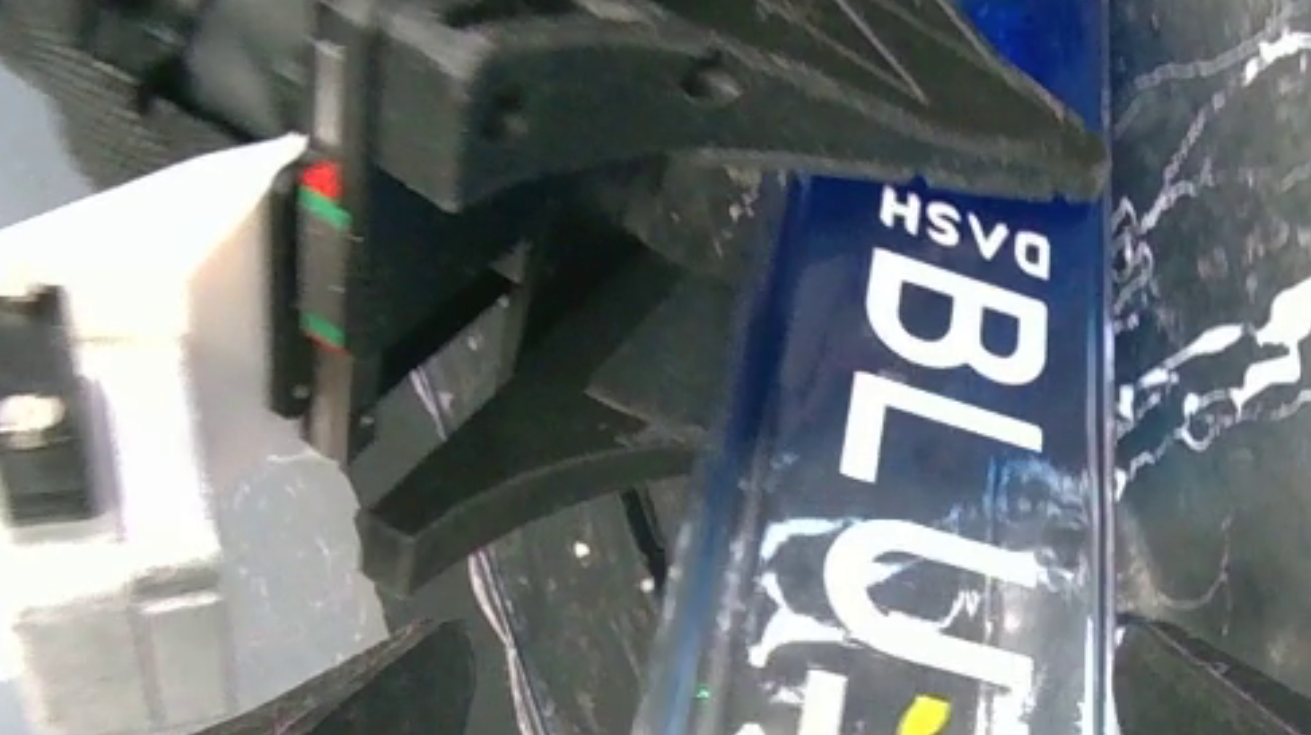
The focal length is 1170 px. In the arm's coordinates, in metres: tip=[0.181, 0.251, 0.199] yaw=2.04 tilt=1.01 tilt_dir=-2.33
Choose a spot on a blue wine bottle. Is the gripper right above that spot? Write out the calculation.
Blue wine bottle: pixel (959, 450)
Spot straight below the gripper: (792, 637)
Gap right in the image ≈ 0.013 m
Gap up in the image ≈ 0.025 m
Image right, in the arm's axes = (cos(yaw), sin(yaw)) = (cos(2.04), sin(2.04)) = (-0.452, 0.892)
Image up, in the arm's axes = (-sin(yaw), cos(yaw)) = (-0.892, -0.452)
Move = gap right × image right + gap up × image up = 0.013 × (-0.452, 0.892) + 0.025 × (-0.892, -0.452) = (-0.028, 0.000) m
New position = tip + move = (0.181, 0.251) + (-0.028, 0.000) = (0.153, 0.251) m
Distance to move = √((-0.028)² + 0.000²) = 0.028 m
Lined up (within 0.02 m)? 0.028 ≥ 0.02, so no
